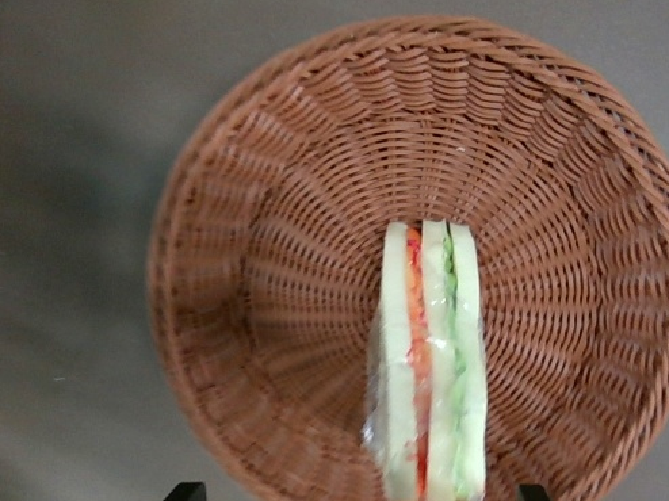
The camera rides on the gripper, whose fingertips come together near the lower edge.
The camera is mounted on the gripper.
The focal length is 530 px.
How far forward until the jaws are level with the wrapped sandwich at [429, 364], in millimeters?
92
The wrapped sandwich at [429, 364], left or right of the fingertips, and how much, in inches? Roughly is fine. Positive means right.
1
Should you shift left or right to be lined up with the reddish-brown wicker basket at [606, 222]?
right
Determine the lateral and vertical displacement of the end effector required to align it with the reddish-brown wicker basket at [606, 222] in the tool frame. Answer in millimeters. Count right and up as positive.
[124, 86]
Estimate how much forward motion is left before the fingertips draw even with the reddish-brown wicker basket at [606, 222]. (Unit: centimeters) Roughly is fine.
14
